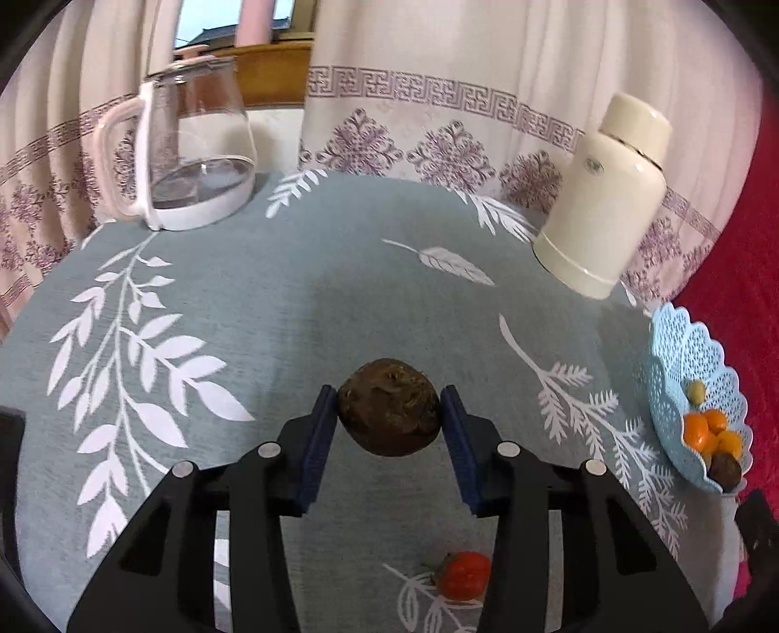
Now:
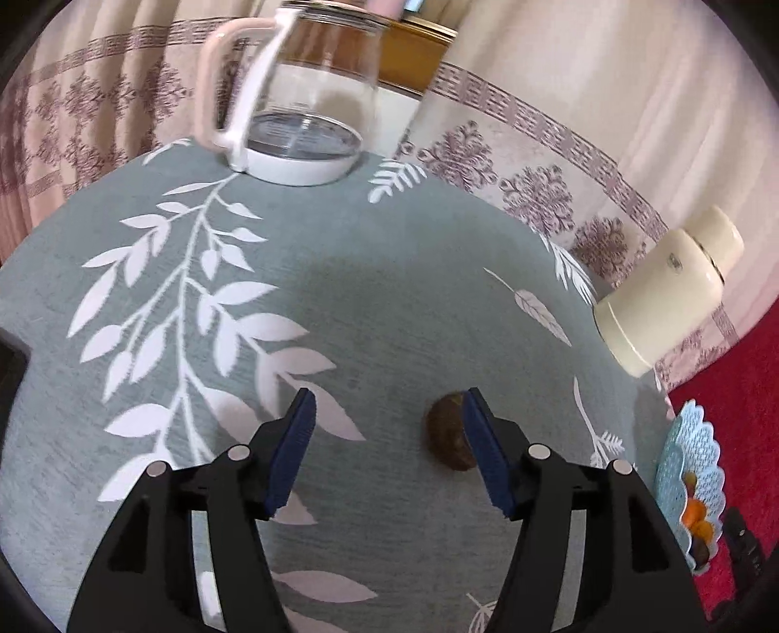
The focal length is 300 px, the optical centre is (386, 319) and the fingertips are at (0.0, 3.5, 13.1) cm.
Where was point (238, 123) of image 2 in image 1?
[141, 191]
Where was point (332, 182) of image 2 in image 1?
[237, 211]
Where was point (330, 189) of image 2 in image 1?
[234, 218]
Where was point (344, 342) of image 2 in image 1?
[234, 342]
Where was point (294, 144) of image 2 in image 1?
[197, 190]
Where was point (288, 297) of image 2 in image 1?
[192, 319]
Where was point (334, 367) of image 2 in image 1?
[224, 365]
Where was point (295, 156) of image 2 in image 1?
[199, 200]
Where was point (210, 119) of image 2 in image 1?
[118, 195]
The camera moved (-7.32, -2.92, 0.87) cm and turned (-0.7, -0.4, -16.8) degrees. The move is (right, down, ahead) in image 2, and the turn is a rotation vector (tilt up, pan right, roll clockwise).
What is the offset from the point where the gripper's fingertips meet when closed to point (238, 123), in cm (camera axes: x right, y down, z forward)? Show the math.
Same point in image 1: (141, 191)
Lens distortion: too large to triangulate
Depth by eye ≈ 20.8 cm
Right of the camera ≈ -13.7 cm
Down from the camera ≈ -18.1 cm
Offset = (right, down, depth) − fingertips = (-13.7, -18.1, 20.8) − (0.0, 3.5, 13.1) = (-13.7, -21.6, 7.7) cm
Between the fingers? no
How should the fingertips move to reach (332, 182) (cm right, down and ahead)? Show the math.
Same point in image 1: (237, 211)
Lens distortion: too large to triangulate
Depth by eye ≈ 28.8 cm
Right of the camera ≈ -5.7 cm
Down from the camera ≈ -14.3 cm
Offset = (right, down, depth) − fingertips = (-5.7, -14.3, 28.8) − (0.0, 3.5, 13.1) = (-5.7, -17.8, 15.7) cm
Between the fingers? no
